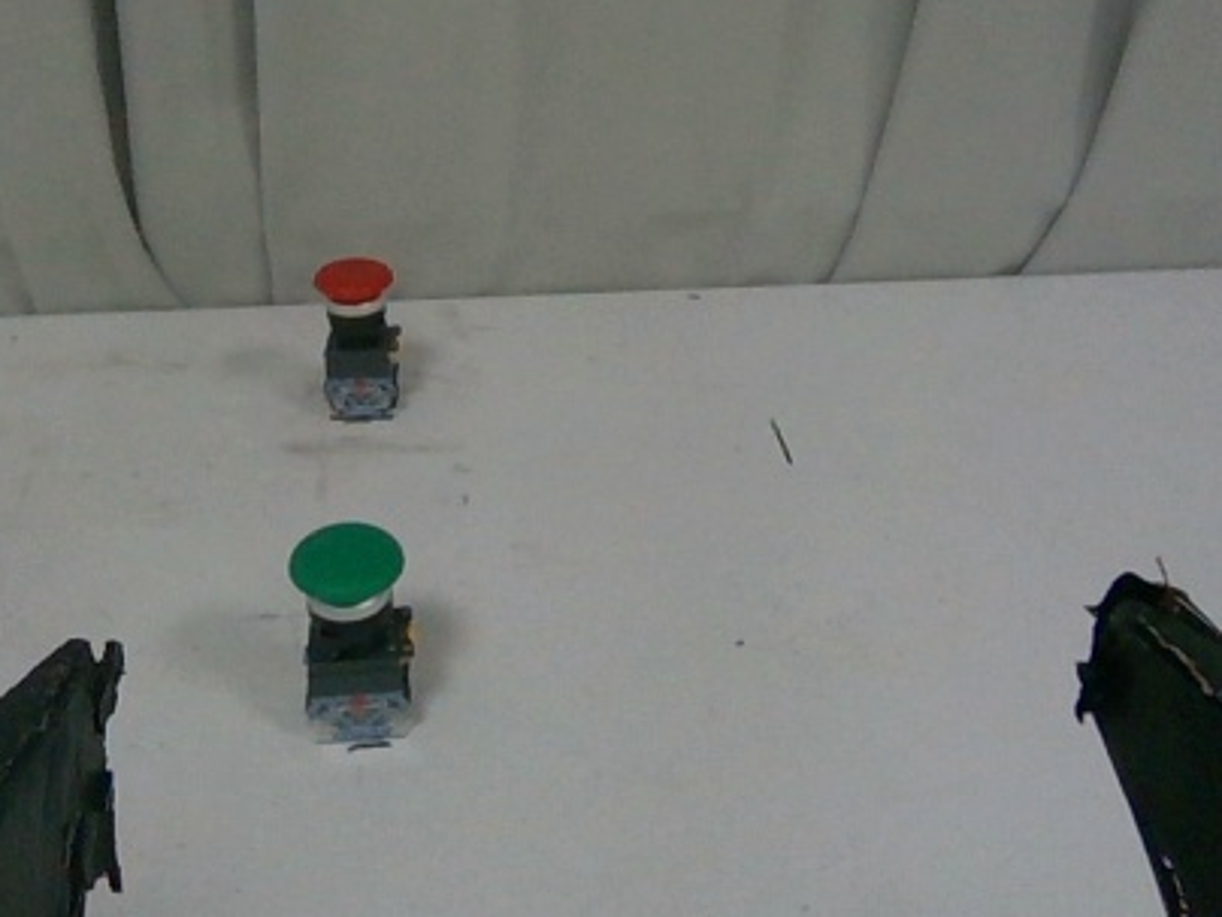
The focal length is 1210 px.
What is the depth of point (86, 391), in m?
0.641
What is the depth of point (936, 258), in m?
0.707
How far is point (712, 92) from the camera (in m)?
0.635
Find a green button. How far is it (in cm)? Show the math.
Pixel: (343, 564)
Edge pixels: (294, 585), (397, 543)
Apparent span = sqrt((397 - 294)^2 + (585 - 543)^2) = 111 px
Real span ≈ 3.8 cm
Depth = focal length * real span / apparent span = 1210 * 3.8 / 111 = 41.4 cm
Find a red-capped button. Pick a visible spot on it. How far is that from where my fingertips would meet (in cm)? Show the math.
Where the fingertips would meet: pixel (550, 645), depth ≈ 10.0 cm
Red-capped button: pixel (349, 282), depth ≈ 57.2 cm
Ahead = object depth - fingertip depth = 57.2 - 10.0 = 47.2 cm
Right of the fingertips ≈ -5.8 cm
Down from the fingertips ≈ -6.6 cm
Distance = sqrt(ahead^2 + right^2 + down^2) = sqrt(47.2^2 + (-5.8)^2 + (-6.6)^2) = 48.0 cm
